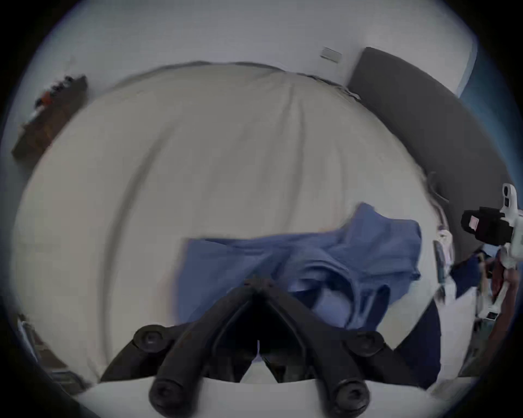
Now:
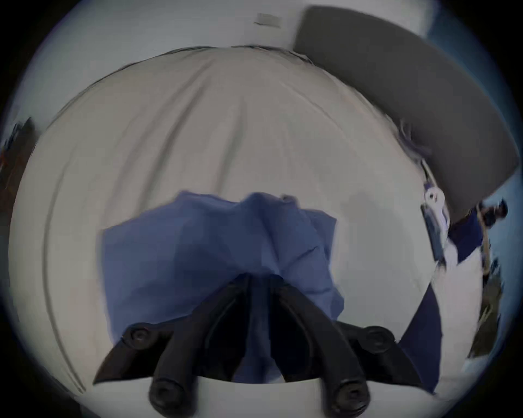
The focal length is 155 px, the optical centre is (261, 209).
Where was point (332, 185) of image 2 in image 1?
[390, 214]
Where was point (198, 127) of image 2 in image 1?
[319, 153]
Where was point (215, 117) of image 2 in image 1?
[327, 149]
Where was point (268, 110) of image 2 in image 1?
[354, 154]
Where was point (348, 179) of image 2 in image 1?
[396, 212]
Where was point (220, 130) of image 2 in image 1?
[333, 161]
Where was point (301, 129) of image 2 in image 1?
[373, 173]
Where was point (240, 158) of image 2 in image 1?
[349, 185]
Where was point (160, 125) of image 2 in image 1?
[288, 139]
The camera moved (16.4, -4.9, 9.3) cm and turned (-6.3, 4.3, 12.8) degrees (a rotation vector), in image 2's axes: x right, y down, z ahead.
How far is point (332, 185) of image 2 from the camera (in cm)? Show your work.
Same point in image 1: (390, 214)
Lens distortion: too large to triangulate
Estimated depth ≈ 19.8 cm
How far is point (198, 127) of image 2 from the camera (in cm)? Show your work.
Same point in image 1: (319, 153)
Lens distortion: too large to triangulate
Estimated depth ≈ 20.4 cm
